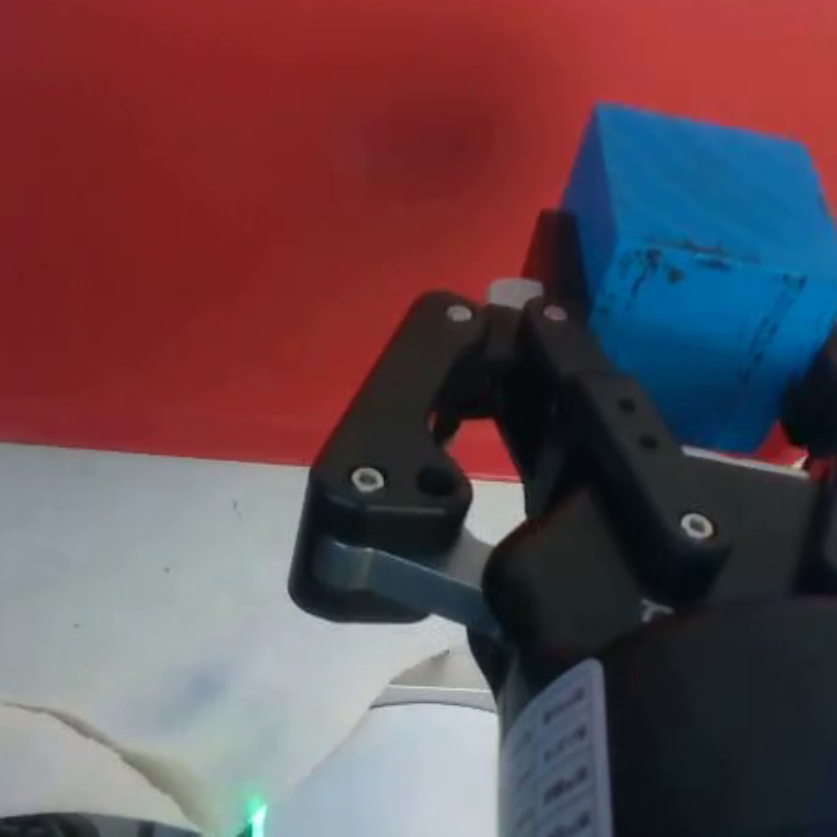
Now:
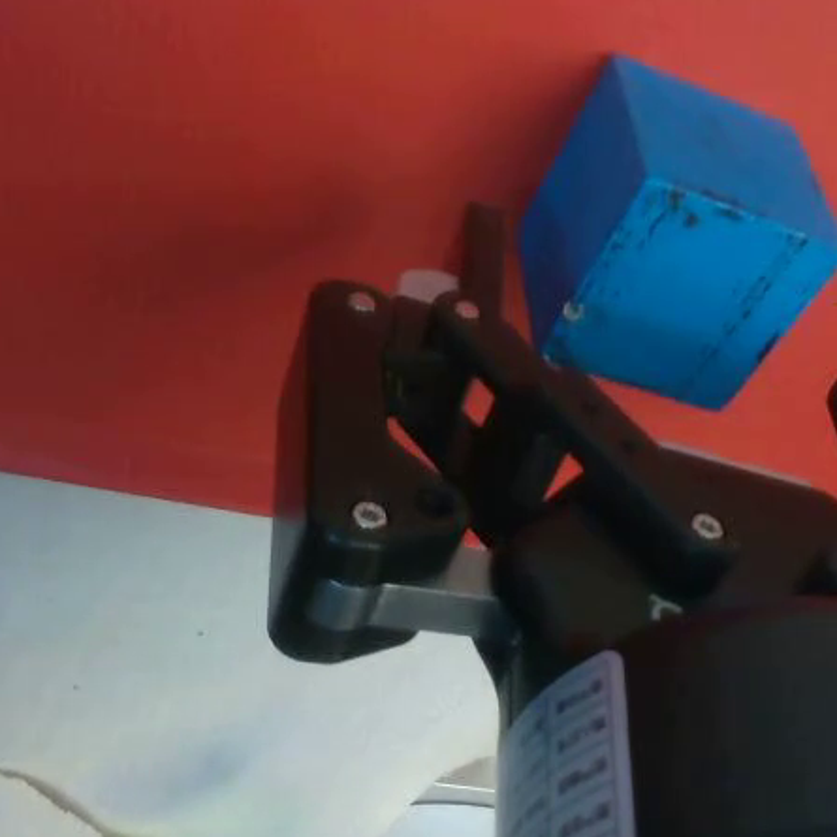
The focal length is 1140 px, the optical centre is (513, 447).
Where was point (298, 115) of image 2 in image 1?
[128, 124]
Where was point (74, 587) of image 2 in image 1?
[51, 538]
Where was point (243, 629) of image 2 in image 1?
[200, 562]
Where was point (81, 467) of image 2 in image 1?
[25, 431]
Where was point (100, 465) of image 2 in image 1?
[41, 428]
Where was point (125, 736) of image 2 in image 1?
[124, 667]
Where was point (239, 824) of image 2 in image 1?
[232, 736]
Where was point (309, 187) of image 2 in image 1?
[152, 180]
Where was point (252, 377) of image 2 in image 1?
[149, 342]
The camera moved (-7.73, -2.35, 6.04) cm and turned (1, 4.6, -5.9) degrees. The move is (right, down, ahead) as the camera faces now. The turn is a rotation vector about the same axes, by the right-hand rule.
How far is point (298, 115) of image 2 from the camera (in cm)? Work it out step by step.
Match in image 1: (128, 124)
Lens distortion: small
With the camera's turn undone = (128, 124) rotated by (-1, -4.6, 5.9) degrees = (61, 93)
Parallax in x = 61 − 298 = -237 px
Pixels from centre = 61 − 513 = -452 px
Depth = (focal length × move right − pixels from centre × move ahead) / parallax = (1140 × (-7.73) − (-452) × 6.04) / (-237) = (-8812.2 − (-2730.08)) / (-237) = -6082.12 / (-237) = 25.7 cm
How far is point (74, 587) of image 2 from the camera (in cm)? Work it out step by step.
Match in image 1: (51, 538)
Lens distortion: small
With the camera's turn undone = (51, 538) rotated by (-1, -4.6, 5.9) degrees = (-68, 507)
Parallax in x = -68 − 74 = -142 px
Pixels from centre = -68 − 513 = -581 px
Depth = (focal length × move right − pixels from centre × move ahead) / parallax = (1140 × (-7.73) − (-581) × 6.04) / (-142) = (-8812.2 − (-3509.24)) / (-142) = -5302.96 / (-142) = 37.3 cm
